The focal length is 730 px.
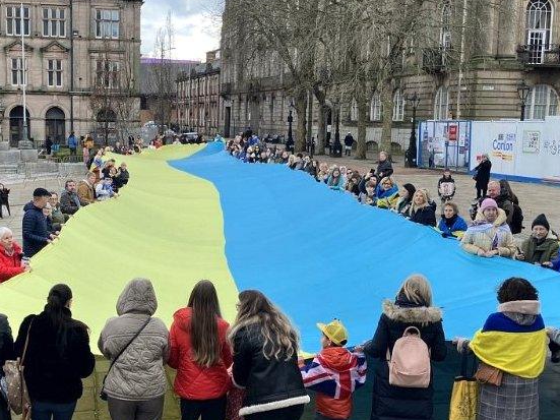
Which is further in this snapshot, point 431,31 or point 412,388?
point 431,31

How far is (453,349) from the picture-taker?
7615mm

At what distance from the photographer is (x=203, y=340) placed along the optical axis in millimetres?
5279

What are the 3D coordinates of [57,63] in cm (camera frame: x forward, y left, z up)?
(5932, 1847, 1214)

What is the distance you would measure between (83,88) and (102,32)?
4928mm

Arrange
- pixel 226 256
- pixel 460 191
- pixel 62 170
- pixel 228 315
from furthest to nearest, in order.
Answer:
pixel 62 170, pixel 460 191, pixel 226 256, pixel 228 315

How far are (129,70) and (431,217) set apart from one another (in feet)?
169

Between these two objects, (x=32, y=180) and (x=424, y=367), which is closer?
(x=424, y=367)

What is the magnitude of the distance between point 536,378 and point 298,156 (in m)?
19.6

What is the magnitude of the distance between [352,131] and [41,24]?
1060 inches

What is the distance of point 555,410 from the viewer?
7.62 m

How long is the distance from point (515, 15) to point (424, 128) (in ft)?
33.1

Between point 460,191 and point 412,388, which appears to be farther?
point 460,191

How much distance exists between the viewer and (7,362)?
5.51m

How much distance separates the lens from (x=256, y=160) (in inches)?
933

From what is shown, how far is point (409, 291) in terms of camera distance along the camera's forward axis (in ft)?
18.3

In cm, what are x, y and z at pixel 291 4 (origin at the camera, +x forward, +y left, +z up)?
(3536, -54, 1005)

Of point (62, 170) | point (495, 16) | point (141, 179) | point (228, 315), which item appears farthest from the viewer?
point (495, 16)

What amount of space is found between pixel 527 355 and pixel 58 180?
94.6 ft

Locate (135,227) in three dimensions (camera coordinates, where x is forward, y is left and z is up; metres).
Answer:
(11.44, 2.29, -0.27)

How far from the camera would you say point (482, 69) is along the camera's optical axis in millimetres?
43276

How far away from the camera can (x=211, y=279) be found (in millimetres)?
9187

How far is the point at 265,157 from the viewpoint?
82.1 ft
